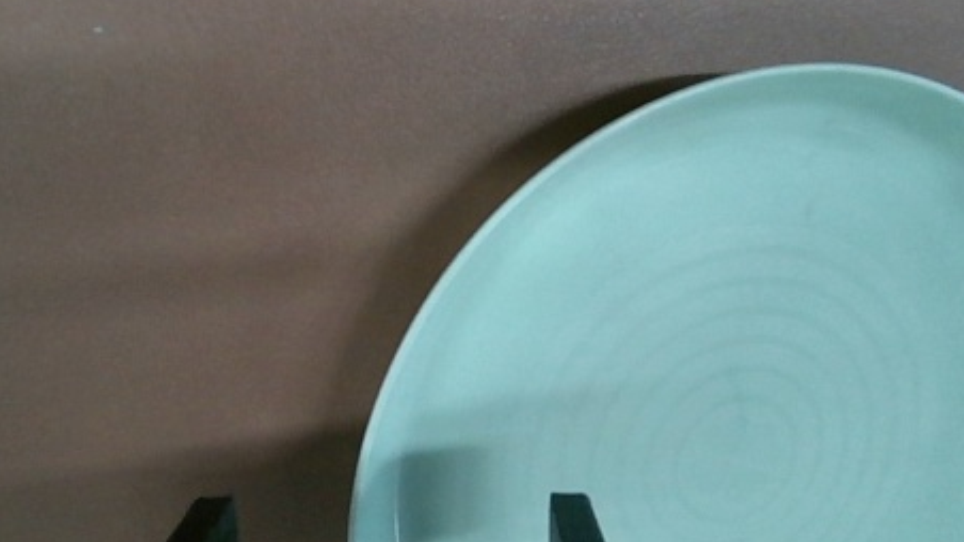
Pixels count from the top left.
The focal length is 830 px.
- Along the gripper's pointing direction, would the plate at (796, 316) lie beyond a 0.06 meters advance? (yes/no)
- No.
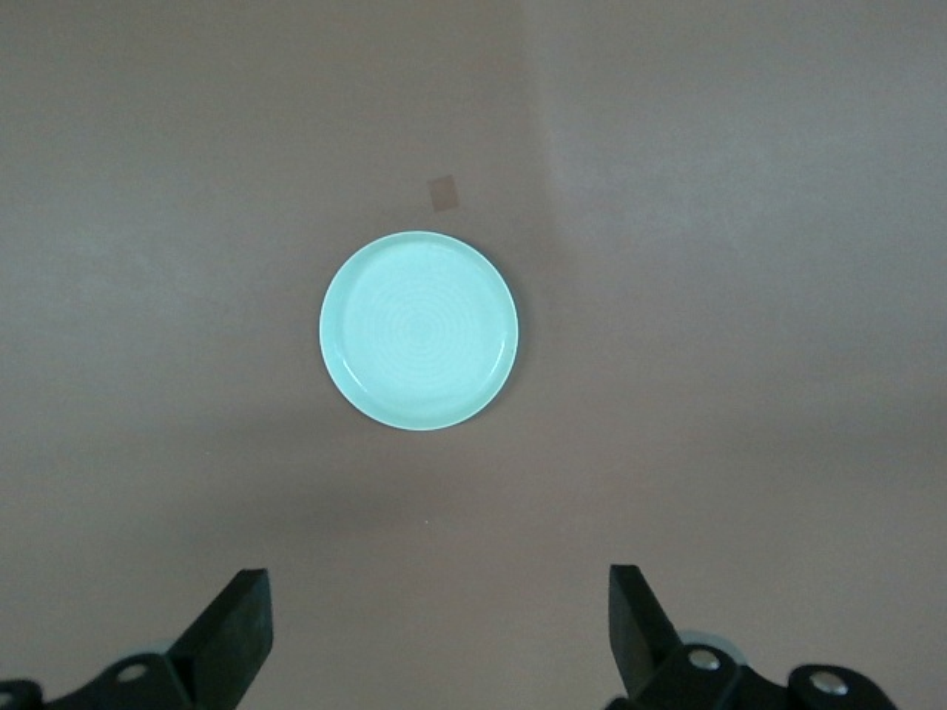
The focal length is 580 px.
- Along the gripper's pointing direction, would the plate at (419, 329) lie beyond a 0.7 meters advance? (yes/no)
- No.
